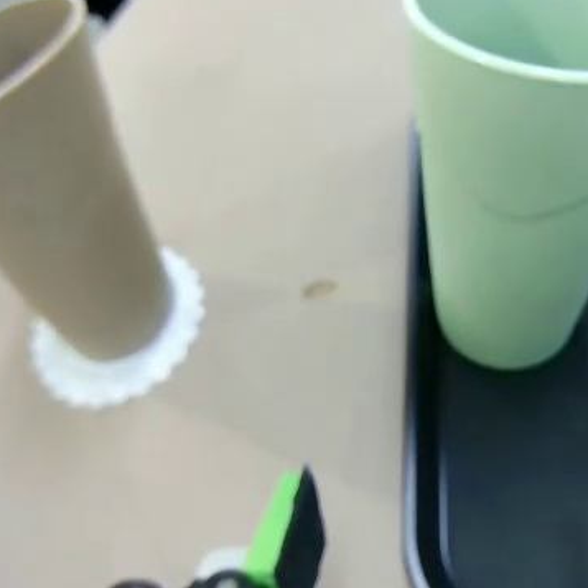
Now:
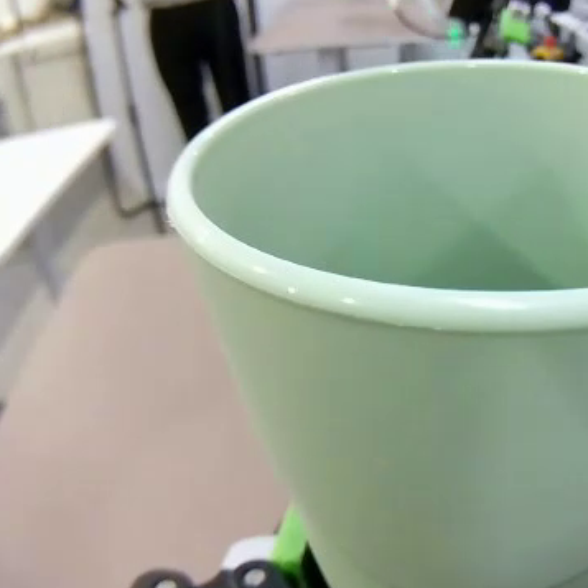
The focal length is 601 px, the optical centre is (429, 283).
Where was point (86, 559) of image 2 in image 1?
[188, 141]
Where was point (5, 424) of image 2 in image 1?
[101, 48]
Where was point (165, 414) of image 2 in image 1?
[288, 23]
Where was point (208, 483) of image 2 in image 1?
[337, 71]
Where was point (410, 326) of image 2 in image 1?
moved
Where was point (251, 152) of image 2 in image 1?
moved
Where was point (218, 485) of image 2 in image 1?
[349, 73]
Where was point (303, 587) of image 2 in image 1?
on the gripper
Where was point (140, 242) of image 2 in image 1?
out of view
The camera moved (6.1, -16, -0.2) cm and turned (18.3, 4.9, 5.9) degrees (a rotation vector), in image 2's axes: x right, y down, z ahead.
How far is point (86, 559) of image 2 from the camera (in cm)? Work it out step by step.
Match in image 1: (188, 141)
Lens distortion: too large to triangulate
Depth by eye ≈ 35.6 cm
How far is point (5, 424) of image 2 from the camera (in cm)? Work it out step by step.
Match in image 1: (101, 48)
Lens distortion: too large to triangulate
Depth by eye ≈ 45.4 cm
